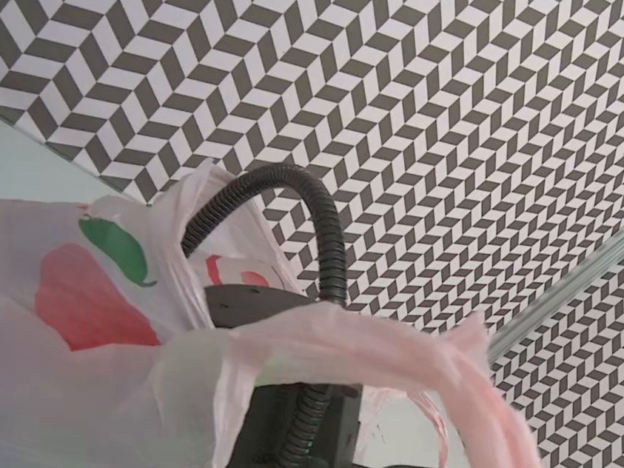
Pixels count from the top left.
> How far is the point at [71, 69] away from the point at [495, 141], in cm? Tell me briefly.
47.9 centimetres or so.
> Which is the more distant of the point at [106, 118] and the point at [530, 398]? Answer in a sentence.
The point at [530, 398], it's more distant.
> Check if the point at [495, 141] is closer to camera than the point at [71, 69].
No.
